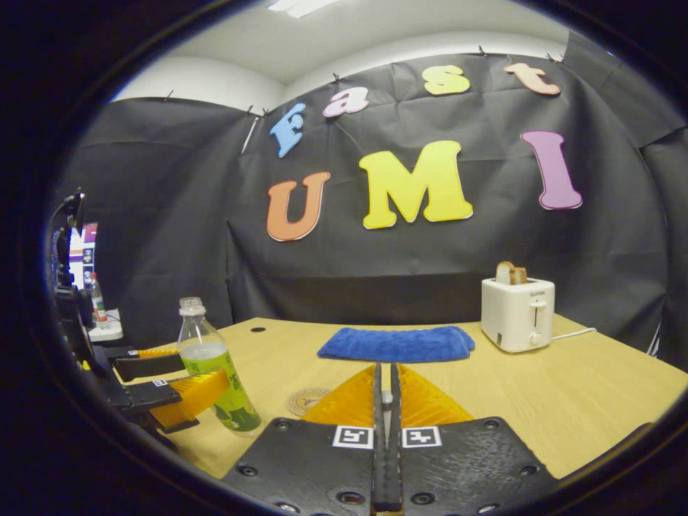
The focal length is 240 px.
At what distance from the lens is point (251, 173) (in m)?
1.144

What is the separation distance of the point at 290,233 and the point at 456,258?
25.95 inches

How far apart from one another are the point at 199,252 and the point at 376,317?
3.028ft

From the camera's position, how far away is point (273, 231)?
103.6 centimetres

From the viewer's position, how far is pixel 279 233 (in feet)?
3.325

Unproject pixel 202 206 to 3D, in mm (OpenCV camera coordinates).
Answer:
(-743, -314, 1044)

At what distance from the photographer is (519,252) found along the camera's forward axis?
0.560 metres

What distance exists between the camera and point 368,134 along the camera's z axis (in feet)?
2.691

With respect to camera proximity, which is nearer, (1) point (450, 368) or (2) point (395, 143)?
(1) point (450, 368)

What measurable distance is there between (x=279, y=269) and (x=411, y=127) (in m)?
0.833

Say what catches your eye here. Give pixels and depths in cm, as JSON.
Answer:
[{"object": "white toaster", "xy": [517, 314], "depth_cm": 37.1}, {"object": "round coaster", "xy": [308, 401], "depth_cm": 32.3}, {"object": "folded blue towel", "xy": [397, 343], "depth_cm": 55.5}, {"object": "bottle", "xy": [239, 409], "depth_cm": 19.7}]

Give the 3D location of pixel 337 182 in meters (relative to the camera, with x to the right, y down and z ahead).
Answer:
(-0.031, -0.333, 0.878)

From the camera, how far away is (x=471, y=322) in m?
0.647

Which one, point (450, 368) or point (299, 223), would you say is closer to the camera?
point (450, 368)

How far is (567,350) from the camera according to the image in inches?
11.32

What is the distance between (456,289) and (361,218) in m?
0.421

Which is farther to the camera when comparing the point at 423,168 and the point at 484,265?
the point at 423,168

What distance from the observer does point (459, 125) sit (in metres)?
0.640
